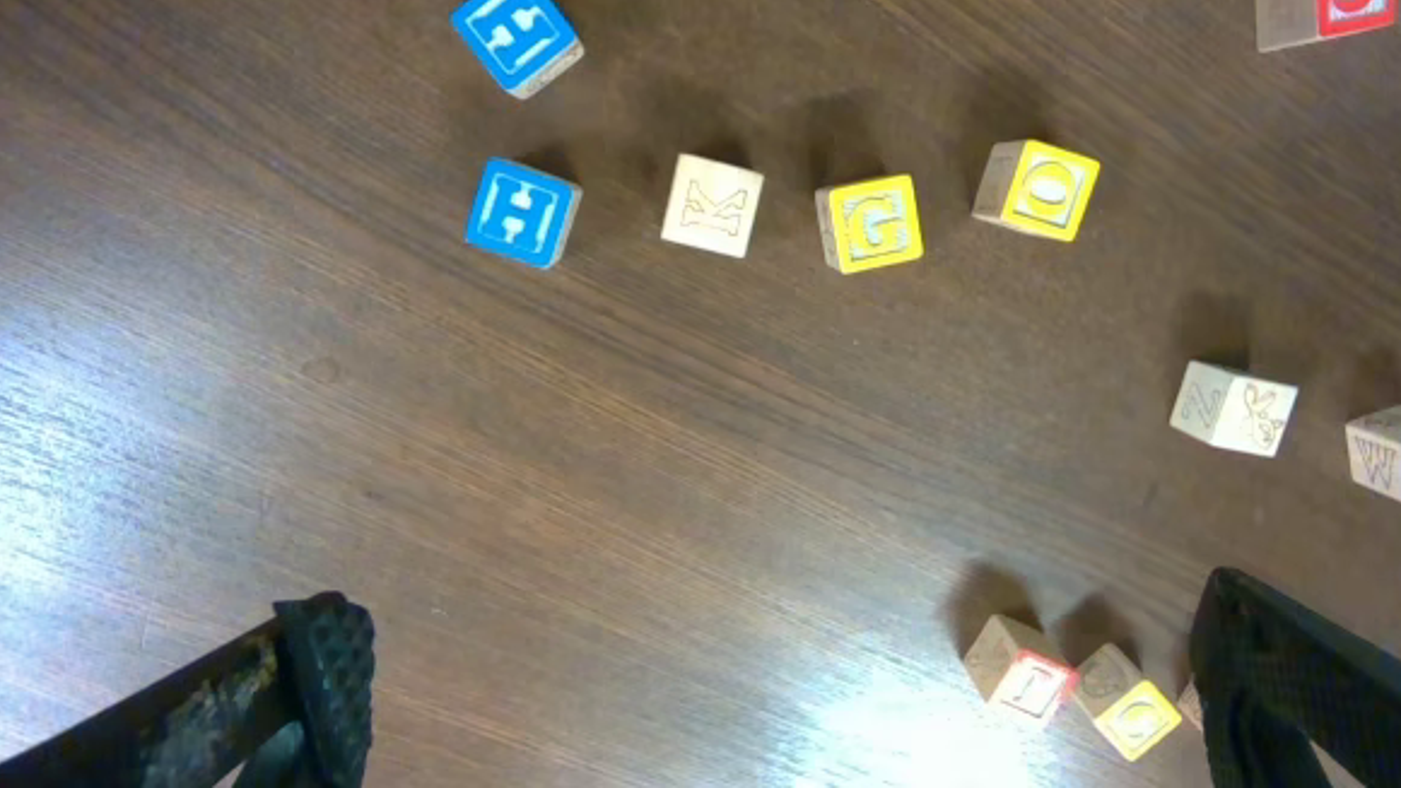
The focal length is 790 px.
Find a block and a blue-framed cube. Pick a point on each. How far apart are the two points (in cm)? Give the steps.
Block: at (512, 27), depth ≈ 25.5 cm
Blue-framed cube: at (524, 206), depth ≈ 26.7 cm
Difference across the image ≈ 5.6 cm
Depth difference = 26.7 − 25.5 = 1.2 cm
Total distance = √(difference across the image² + depth difference²) = √(5.6² + 1.2²) = 5.7 cm
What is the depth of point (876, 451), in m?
0.331
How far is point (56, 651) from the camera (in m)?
0.312
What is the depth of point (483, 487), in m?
0.316
